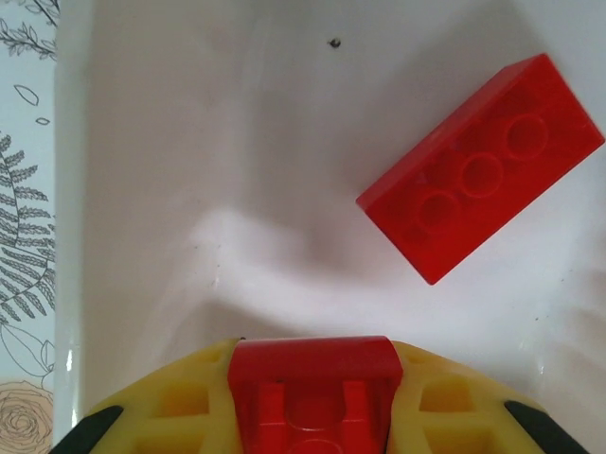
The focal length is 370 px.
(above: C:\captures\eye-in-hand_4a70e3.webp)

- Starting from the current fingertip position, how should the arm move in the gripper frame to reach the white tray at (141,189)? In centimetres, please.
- 6.0 cm left, 2.7 cm up, 5.2 cm forward
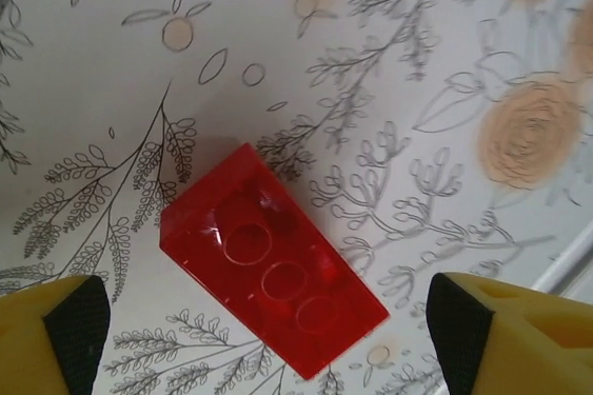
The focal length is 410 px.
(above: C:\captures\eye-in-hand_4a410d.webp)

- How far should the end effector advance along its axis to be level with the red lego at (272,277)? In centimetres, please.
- 1.2 cm
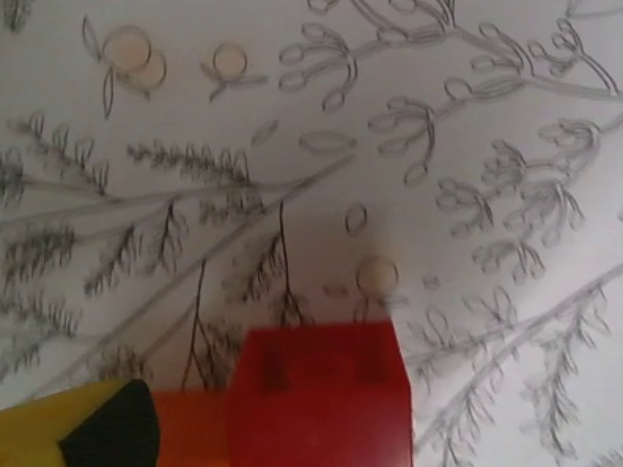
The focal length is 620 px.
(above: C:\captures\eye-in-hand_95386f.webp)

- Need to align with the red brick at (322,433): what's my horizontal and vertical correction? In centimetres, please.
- 1.2 cm left, 1.1 cm down
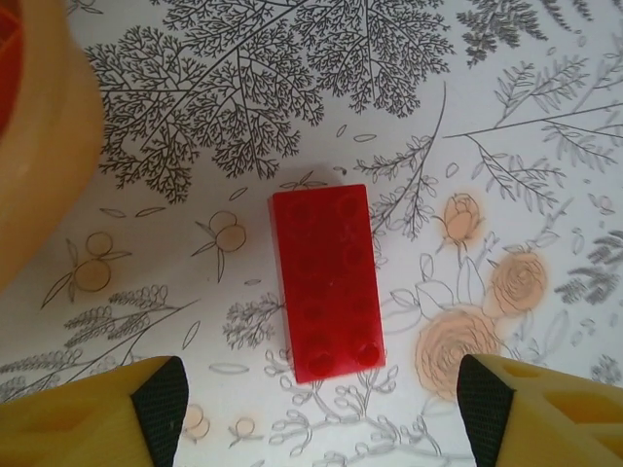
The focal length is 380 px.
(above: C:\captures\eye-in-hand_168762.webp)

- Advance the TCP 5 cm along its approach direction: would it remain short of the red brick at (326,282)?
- No
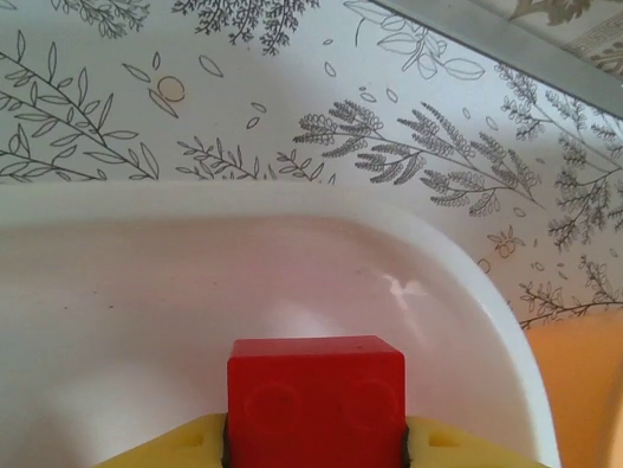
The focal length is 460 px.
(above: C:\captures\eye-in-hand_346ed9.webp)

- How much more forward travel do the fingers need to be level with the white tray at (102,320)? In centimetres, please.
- 2.2 cm
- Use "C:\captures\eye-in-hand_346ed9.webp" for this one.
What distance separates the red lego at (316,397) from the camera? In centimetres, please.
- 8.0 cm
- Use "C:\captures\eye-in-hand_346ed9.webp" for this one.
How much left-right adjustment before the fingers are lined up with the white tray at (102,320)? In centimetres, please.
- 4.9 cm left
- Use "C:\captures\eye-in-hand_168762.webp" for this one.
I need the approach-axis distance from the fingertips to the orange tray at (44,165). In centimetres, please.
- 0.6 cm
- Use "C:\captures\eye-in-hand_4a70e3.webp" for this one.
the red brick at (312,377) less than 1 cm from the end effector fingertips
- No
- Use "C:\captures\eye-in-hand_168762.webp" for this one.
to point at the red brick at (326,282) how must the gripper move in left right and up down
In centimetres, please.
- 0.2 cm right, 0.3 cm up
